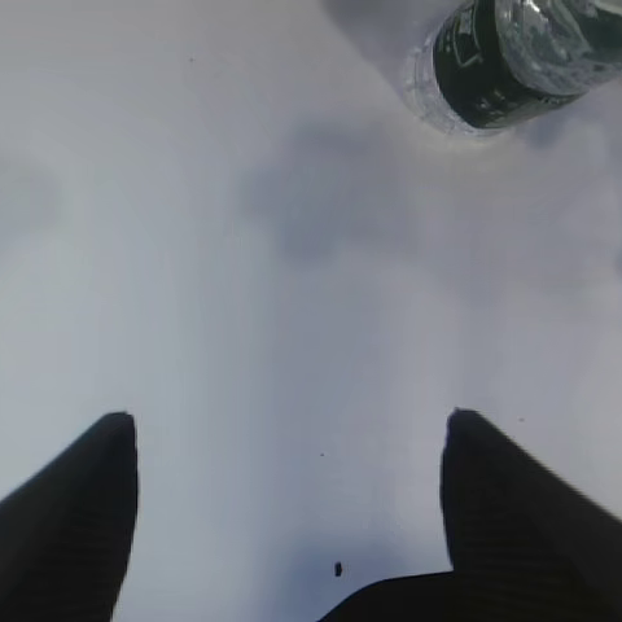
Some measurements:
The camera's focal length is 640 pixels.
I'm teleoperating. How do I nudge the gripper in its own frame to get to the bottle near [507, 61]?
The gripper should go 84 millimeters to the right, 66 millimeters up and 160 millimeters forward.
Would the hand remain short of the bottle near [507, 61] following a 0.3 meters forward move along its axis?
No
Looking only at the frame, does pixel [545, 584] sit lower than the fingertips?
Yes.
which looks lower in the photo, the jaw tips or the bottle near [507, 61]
In the photo, the jaw tips appear lower than the bottle near [507, 61].
